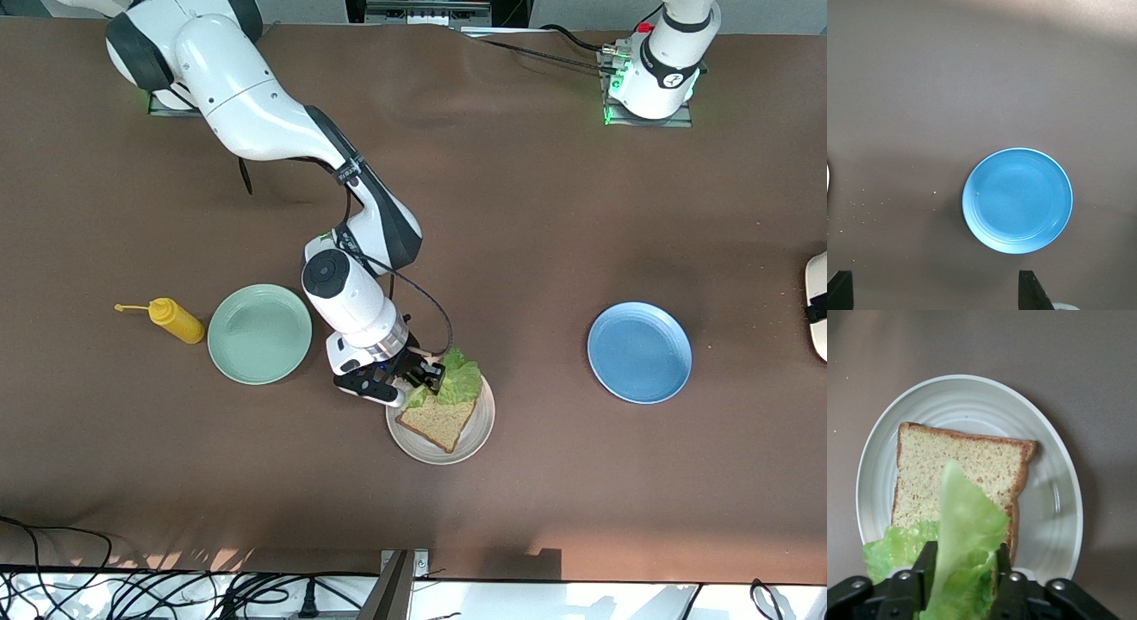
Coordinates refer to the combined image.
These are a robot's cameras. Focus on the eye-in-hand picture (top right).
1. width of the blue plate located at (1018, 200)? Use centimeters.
20.0
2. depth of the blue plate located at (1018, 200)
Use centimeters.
52.8
